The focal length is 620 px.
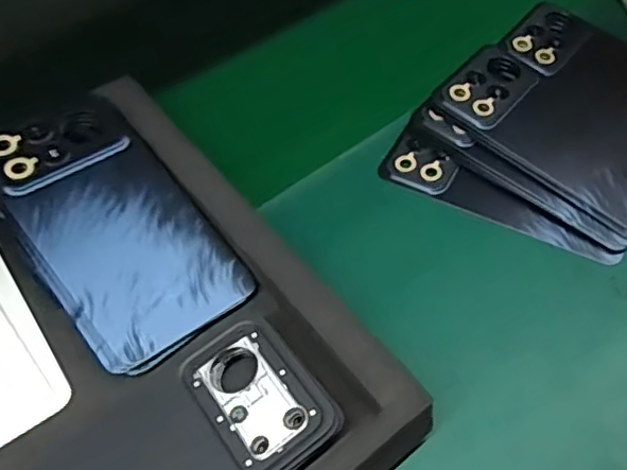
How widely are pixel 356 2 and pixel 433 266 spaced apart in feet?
1.962

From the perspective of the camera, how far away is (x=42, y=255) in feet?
1.114

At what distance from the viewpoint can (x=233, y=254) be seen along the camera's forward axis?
0.345 meters

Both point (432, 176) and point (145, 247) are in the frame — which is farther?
point (432, 176)

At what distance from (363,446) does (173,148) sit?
0.684 ft

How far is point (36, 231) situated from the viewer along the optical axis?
1.137 feet

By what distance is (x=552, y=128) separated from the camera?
1.265ft

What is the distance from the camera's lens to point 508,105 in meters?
0.388

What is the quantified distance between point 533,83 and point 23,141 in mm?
300

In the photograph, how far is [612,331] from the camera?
310mm

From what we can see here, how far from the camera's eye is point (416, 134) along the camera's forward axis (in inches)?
15.80

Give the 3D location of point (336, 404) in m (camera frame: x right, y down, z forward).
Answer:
(0.012, 0.074, 0.270)

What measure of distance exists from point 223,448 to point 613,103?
12.58 inches

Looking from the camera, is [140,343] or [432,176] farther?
[432,176]

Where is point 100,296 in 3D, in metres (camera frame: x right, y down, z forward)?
(-0.100, 0.031, 0.330)

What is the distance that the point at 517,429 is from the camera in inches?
11.44

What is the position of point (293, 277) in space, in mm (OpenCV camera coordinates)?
(-7, 21, 309)

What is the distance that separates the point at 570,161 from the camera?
0.366m

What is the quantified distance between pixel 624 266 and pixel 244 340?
0.700ft
